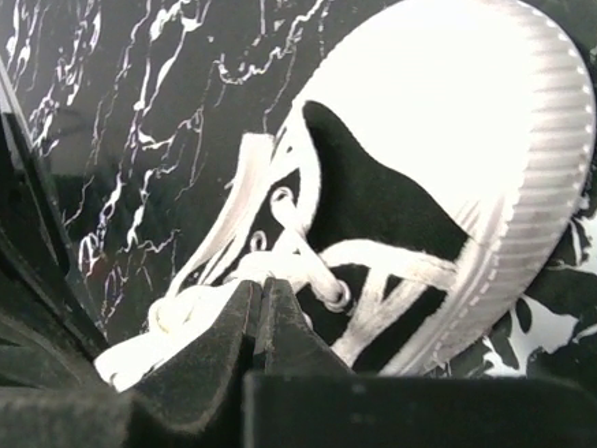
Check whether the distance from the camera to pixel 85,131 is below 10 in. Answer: Nope
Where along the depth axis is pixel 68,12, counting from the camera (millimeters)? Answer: 436 mm
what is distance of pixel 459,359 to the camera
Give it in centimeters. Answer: 19.1 cm
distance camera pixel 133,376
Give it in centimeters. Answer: 19.9 cm
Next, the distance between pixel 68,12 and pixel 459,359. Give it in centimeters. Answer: 38.7 cm
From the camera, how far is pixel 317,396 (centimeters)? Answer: 3.4 cm
